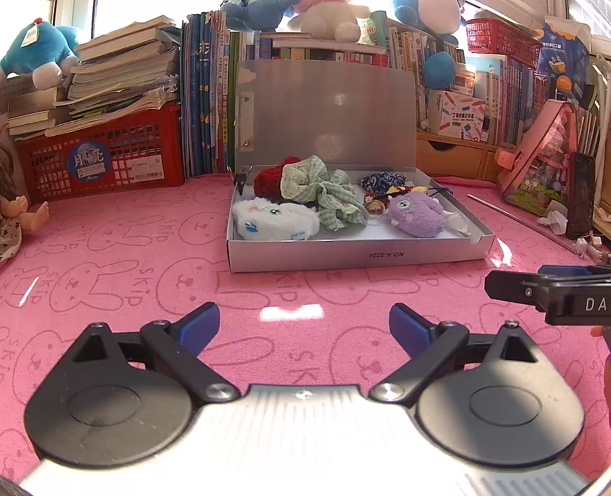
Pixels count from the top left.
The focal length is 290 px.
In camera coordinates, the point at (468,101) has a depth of 18.4 in.
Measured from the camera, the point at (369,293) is 9.8 in away.
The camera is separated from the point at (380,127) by 17.8 in.
